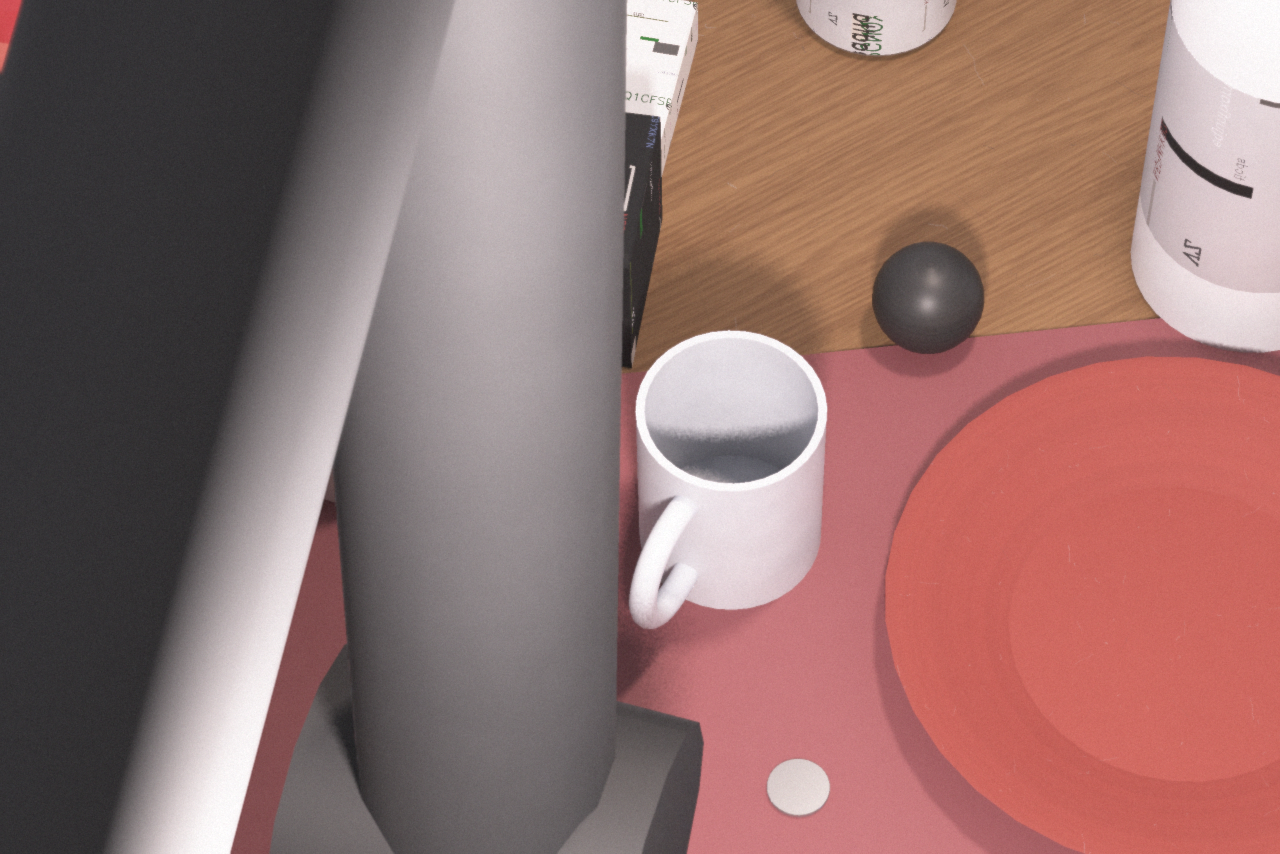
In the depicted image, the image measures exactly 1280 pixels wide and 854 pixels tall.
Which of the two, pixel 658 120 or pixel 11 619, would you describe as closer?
pixel 11 619

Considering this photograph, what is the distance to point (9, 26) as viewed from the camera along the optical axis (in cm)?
115.5

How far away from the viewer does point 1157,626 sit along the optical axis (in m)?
1.379

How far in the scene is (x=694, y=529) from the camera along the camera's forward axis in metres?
1.348

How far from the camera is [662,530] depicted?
1.324 metres

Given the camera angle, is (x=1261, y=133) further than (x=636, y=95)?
No

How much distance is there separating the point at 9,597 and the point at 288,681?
739 mm

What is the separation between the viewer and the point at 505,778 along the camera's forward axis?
1069 millimetres

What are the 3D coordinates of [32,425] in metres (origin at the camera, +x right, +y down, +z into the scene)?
(-0.104, 0.000, 0.647)

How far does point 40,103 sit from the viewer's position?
66.6 centimetres

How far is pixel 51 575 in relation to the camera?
64.1 centimetres

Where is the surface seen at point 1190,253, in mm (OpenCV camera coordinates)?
(206, -65, 1411)

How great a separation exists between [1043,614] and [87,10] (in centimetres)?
77.0

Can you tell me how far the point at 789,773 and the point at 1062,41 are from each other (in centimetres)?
35.5

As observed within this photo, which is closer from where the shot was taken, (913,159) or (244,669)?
(244,669)

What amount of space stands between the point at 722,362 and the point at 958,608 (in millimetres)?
124

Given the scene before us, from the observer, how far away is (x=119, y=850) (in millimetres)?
641

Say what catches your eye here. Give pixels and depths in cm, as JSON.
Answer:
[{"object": "mug", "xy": [730, 437], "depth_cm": 141.1}]
